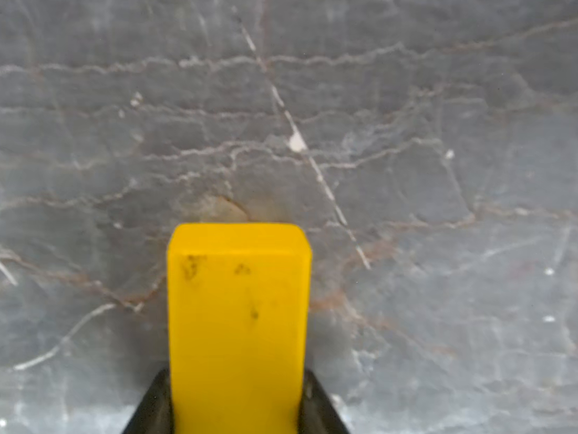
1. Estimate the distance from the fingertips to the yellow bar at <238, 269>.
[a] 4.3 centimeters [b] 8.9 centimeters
a
